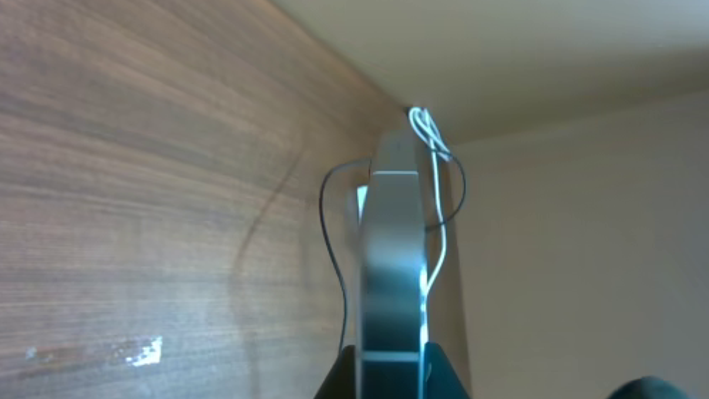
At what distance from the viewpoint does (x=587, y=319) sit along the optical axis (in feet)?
2.805

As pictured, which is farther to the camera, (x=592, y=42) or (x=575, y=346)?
(x=575, y=346)

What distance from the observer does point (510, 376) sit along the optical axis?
3.004 feet

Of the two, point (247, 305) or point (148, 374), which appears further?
point (247, 305)

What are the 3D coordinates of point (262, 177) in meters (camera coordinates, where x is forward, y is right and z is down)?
(0.490, -0.094, -0.023)

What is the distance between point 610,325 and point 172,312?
0.793m

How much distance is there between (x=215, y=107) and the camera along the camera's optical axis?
45.1 centimetres

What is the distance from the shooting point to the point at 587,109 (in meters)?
0.881

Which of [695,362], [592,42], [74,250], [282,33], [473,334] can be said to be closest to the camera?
[74,250]

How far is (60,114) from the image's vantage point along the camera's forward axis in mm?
325

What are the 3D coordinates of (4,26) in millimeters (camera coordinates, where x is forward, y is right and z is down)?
(305, -217, -108)

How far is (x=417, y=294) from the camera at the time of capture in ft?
0.211

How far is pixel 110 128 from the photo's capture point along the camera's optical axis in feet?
1.162

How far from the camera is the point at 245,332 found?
432 mm

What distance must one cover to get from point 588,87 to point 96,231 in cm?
79.1

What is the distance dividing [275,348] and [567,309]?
0.653 metres

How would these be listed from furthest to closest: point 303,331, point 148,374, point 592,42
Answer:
point 592,42 → point 303,331 → point 148,374

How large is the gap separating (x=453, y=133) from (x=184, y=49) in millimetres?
668

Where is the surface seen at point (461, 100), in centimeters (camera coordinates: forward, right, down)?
(83.9, 19.9, -18.2)

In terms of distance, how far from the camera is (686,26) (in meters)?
0.627

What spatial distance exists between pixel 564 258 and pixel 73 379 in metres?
0.840

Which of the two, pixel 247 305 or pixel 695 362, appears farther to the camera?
pixel 695 362

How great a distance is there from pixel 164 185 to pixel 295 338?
0.209 meters
